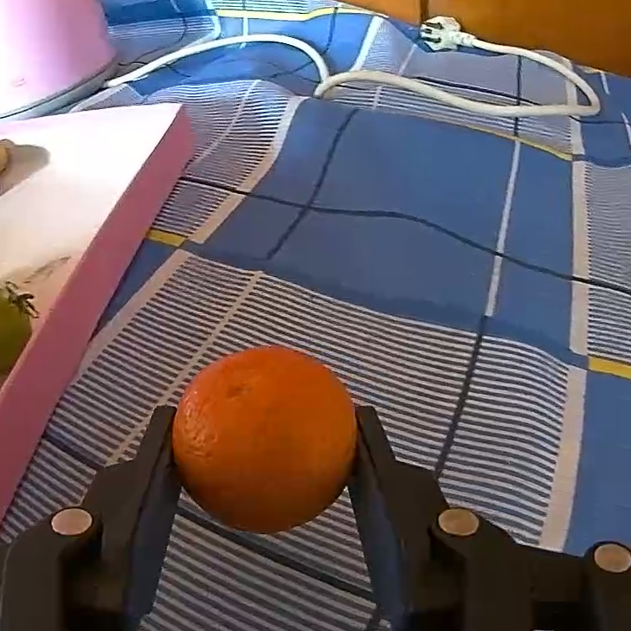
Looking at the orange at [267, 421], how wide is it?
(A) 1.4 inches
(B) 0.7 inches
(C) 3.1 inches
(A) 1.4 inches
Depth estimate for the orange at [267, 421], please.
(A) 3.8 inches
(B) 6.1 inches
(A) 3.8 inches
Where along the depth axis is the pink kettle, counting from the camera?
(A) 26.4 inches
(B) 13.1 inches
(B) 13.1 inches
